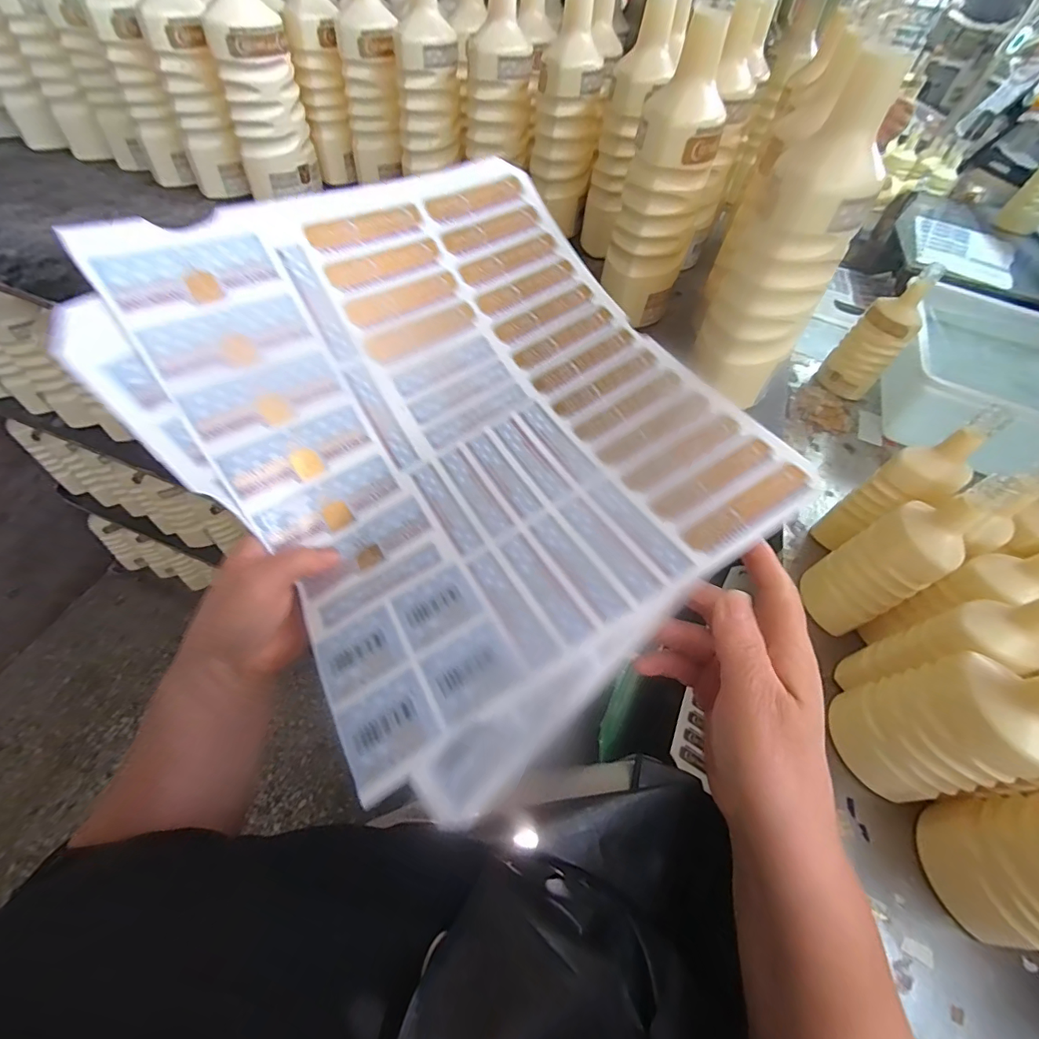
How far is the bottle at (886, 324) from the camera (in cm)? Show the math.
Edges: (938, 265), (830, 393)
Physical size: about 33.3 cm
Apparent size = sqrt((938 - 830)^2 + (393 - 265)^2) = 167 px
Focal length: about 450 px
Distance from the camera = focal length * physical size / apparent size = 450 * 33.3 / 167 = 89.7 cm
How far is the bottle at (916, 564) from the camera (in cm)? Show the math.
Edges: (805, 611), (1030, 476)
Physical size: about 30.7 cm
Apparent size = sqrt((1030 - 805)^2 + (611 - 476)^2) = 262 px
Distance from the camera = focal length * physical size / apparent size = 450 * 30.7 / 262 = 52.7 cm
